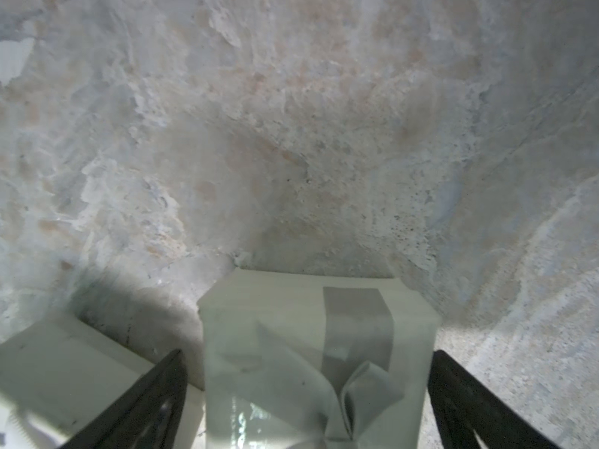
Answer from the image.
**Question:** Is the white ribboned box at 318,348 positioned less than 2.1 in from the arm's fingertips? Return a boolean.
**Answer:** true

